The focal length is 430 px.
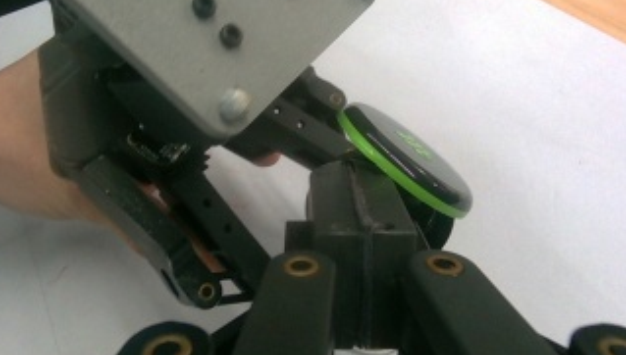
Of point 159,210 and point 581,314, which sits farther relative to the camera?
point 581,314

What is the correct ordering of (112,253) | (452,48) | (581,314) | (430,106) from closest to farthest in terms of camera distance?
(581,314)
(112,253)
(430,106)
(452,48)

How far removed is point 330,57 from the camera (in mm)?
310

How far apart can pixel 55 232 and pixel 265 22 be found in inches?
8.84

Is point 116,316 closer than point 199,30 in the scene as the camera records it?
No

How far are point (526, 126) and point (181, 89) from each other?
0.241 m

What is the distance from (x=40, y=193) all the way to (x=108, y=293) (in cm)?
9.0

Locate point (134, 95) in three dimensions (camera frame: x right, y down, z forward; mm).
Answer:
(-44, -20, 104)

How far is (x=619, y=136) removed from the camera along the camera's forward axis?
24.9 centimetres

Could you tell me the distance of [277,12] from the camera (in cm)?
8.6

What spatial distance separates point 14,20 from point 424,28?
0.353 m

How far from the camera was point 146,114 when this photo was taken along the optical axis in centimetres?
10.8

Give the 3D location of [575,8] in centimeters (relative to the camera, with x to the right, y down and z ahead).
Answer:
(21.6, -13.9, 35.0)

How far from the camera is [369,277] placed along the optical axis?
0.078 metres

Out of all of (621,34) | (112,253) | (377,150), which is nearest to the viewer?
(377,150)

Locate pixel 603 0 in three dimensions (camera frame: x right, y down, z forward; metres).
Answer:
(0.241, -0.147, 0.352)

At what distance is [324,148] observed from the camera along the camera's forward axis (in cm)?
15.8

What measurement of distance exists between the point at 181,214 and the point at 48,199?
0.060m

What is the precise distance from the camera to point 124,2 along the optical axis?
69mm

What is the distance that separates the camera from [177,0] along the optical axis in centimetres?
7.4

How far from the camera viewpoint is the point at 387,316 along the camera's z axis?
0.260ft

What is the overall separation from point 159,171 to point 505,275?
0.172 m

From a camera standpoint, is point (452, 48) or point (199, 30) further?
point (452, 48)
